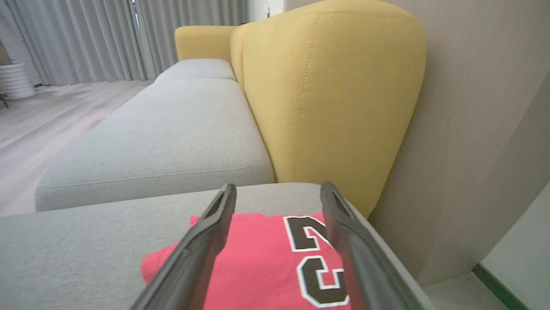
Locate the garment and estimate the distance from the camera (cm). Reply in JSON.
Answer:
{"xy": [258, 262], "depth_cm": 20.0}

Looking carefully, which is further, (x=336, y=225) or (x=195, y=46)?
(x=195, y=46)

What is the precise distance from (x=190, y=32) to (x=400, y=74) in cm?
246.1

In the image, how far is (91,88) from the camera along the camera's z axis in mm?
2631

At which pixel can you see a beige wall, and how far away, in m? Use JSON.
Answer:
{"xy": [481, 129], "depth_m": 0.374}

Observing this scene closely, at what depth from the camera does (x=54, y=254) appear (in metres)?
0.247

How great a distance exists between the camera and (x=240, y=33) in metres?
1.510

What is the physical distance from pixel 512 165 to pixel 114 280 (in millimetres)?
641

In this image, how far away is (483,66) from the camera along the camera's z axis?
357mm

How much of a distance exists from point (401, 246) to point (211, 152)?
0.595 m

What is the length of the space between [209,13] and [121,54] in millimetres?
1337

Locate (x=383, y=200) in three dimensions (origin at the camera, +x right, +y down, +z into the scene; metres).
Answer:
(0.337, 0.089, 0.655)

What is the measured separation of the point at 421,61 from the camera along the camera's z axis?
40.9 centimetres

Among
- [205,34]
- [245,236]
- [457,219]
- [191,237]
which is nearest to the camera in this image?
[191,237]

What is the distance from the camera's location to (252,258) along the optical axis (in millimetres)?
203

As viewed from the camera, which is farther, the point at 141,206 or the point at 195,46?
the point at 195,46

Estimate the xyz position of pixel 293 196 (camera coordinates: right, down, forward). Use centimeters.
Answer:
(3.3, 4.4, 38.7)

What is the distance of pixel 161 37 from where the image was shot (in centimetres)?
282.6

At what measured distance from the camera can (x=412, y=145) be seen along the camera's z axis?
52.0 cm
